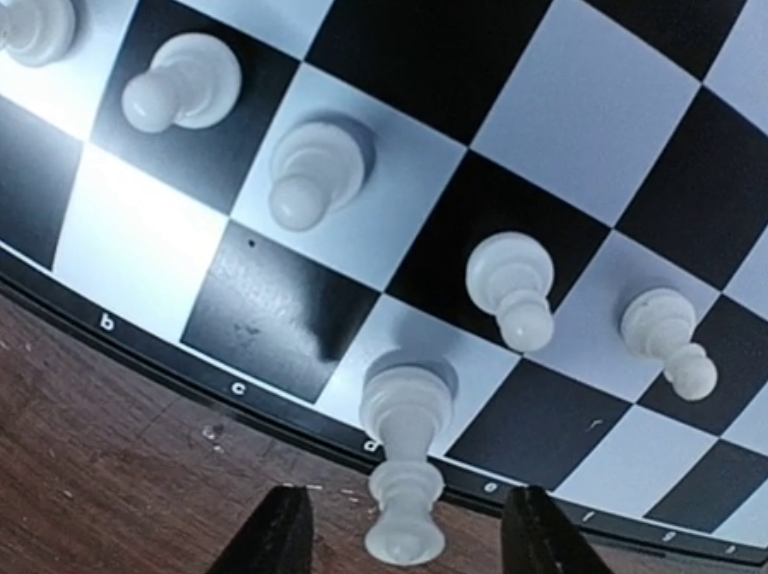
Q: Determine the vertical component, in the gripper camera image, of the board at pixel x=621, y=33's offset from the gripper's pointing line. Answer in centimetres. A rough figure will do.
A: The up/down offset of the board from the tool axis, in the gripper's frame, is 8 cm up.
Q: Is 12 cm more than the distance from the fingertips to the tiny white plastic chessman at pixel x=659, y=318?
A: yes
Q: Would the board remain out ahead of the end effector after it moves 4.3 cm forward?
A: no
